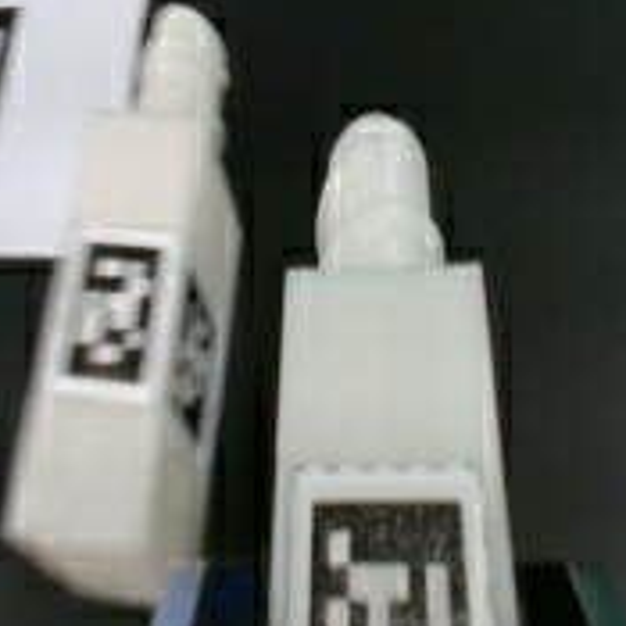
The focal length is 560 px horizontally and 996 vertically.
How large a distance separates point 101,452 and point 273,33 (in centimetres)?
9.2

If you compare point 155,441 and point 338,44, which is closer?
point 155,441

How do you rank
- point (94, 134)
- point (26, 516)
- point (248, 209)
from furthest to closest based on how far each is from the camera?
point (248, 209)
point (94, 134)
point (26, 516)

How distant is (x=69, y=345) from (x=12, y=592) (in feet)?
0.151

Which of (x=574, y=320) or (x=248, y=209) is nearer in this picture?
(x=574, y=320)

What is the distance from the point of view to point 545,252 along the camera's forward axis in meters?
0.142

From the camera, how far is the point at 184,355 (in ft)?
0.404

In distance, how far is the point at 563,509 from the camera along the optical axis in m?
0.125

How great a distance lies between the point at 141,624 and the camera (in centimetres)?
13.3

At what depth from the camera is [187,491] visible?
0.410 feet

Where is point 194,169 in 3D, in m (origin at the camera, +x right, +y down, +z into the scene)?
(-0.026, -0.018, 0.126)

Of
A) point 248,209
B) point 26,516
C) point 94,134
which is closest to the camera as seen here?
point 26,516

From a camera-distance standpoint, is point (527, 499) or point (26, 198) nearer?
point (527, 499)

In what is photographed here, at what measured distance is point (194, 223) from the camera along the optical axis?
12.6 centimetres

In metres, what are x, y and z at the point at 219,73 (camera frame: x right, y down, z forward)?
(-0.025, -0.036, 0.151)

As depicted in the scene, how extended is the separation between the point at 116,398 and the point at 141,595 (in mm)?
28

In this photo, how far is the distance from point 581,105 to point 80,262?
129mm

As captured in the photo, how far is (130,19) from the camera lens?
183mm

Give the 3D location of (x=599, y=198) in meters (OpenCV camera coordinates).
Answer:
(0.075, -0.017, 0.144)

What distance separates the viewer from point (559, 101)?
15.3 cm

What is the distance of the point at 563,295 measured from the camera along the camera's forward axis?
139mm

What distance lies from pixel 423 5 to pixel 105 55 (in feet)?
0.326

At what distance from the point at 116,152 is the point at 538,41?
11.5 cm
